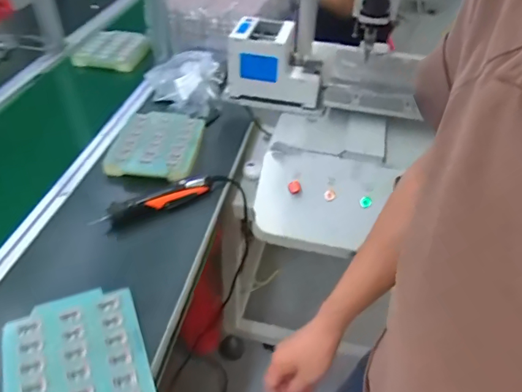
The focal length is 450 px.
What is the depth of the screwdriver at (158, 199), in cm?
88.4
